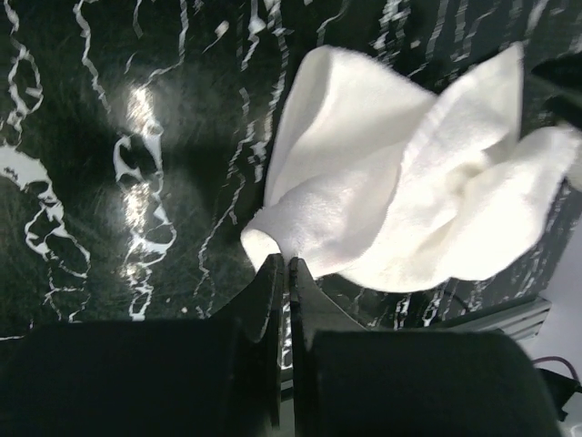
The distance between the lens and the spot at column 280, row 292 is 4.1 inches.
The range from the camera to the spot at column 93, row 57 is 6.4 inches.
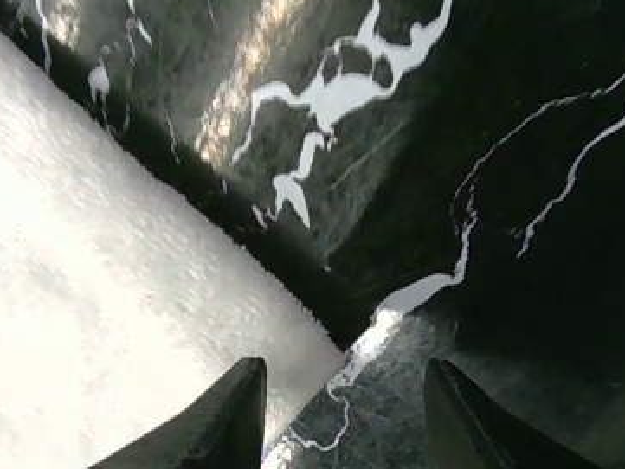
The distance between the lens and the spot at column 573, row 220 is 5.4 inches.
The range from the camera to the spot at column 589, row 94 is 5.1 inches.
